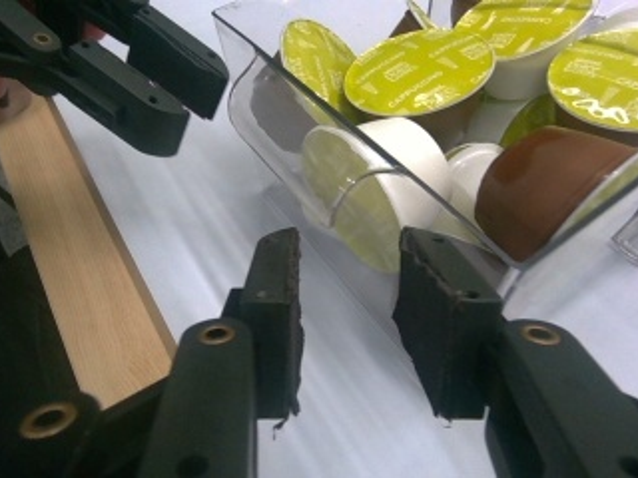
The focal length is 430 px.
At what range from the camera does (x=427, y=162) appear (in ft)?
0.440

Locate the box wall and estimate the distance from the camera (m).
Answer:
(407, 214), 0.100 m

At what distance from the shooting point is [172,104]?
14.0 cm

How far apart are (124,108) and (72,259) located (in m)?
0.137

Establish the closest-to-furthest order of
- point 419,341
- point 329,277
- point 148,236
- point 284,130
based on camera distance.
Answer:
point 419,341
point 284,130
point 329,277
point 148,236

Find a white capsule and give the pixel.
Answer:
(369,180)

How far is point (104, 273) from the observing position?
233 millimetres

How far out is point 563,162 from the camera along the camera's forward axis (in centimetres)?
11.3

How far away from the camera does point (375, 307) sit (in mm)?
184

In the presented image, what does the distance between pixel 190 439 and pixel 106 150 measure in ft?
0.865

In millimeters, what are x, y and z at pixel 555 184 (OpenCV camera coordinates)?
(61, -14, 112)

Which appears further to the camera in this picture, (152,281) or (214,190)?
(214,190)

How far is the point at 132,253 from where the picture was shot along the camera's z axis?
0.715 feet

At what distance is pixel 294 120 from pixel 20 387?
201 millimetres

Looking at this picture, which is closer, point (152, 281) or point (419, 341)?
point (419, 341)

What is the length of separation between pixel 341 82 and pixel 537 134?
0.254 feet

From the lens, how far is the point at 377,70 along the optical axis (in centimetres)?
16.0

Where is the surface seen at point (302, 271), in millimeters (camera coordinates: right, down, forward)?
(-8, 16, 206)

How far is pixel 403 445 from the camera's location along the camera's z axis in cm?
15.8
